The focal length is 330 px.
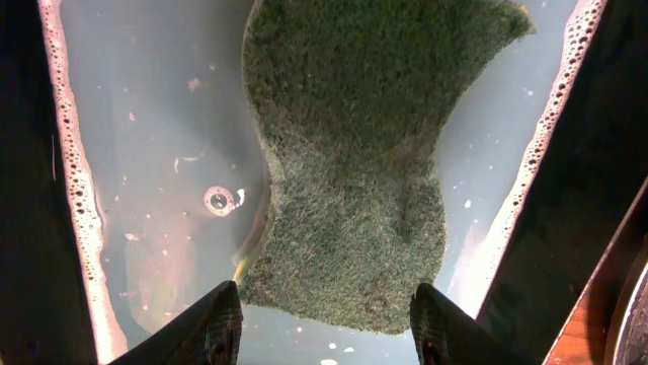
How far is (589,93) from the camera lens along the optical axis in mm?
106

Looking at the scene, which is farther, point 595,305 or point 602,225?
point 595,305

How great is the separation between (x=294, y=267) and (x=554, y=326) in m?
0.094

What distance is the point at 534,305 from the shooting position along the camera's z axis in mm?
122

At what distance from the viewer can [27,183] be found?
0.104 m

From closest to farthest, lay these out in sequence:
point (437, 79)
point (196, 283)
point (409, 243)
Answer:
point (437, 79) → point (409, 243) → point (196, 283)

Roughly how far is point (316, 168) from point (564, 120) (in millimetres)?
89

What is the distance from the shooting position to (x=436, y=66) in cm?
9.5

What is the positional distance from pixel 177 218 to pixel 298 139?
6.2cm

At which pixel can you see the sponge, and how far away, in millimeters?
(354,162), 104 millimeters

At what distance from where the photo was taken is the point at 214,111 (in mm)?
112

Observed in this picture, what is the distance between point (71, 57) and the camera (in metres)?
0.103

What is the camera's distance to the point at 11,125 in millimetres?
97

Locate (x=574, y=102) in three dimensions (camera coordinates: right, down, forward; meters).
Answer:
(0.084, -0.027, 0.111)

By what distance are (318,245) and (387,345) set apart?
0.078 metres

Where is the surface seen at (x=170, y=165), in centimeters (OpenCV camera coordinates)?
(-5.7, -0.6, 11.9)

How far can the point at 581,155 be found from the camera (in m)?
0.108

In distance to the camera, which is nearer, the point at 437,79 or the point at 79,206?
the point at 437,79
